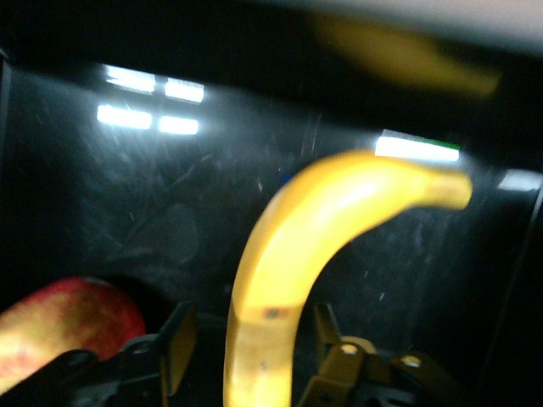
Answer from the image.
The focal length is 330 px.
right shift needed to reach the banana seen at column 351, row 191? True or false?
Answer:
true
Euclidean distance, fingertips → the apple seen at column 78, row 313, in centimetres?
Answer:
Distance is 8.2 centimetres.
